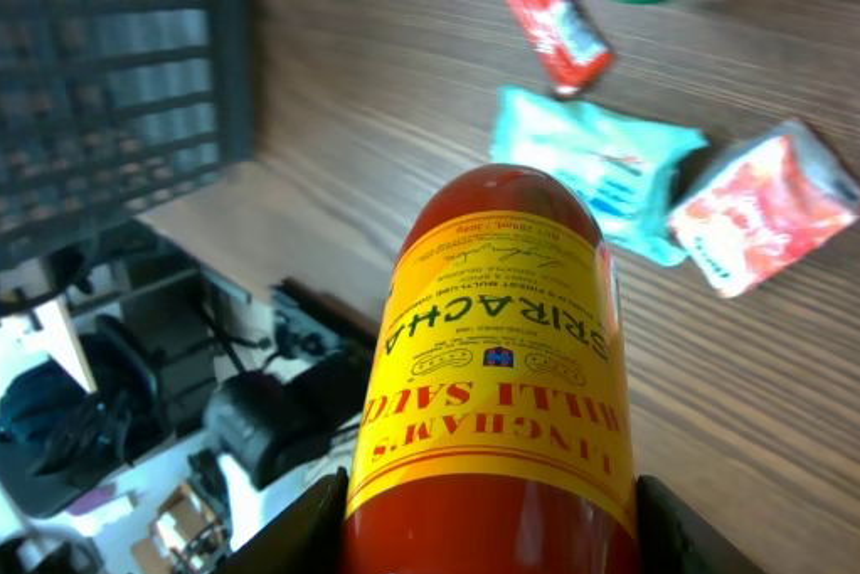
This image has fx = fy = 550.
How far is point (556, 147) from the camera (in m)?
0.305
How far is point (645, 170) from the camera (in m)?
0.268
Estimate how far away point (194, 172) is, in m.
0.484
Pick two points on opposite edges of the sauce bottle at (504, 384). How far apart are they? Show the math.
Physical size ≈ 4.5 cm
Opposite edges: (371, 386), (625, 384)
Size in the image = √((625 - 371)² + (386 - 384)²) = 254 px
